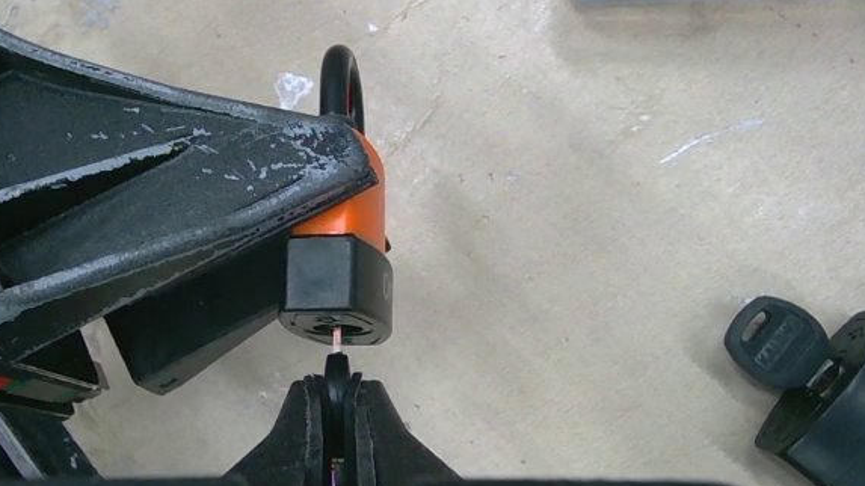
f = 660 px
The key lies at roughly twenty-one centimetres from the camera.
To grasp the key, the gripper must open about three centimetres.
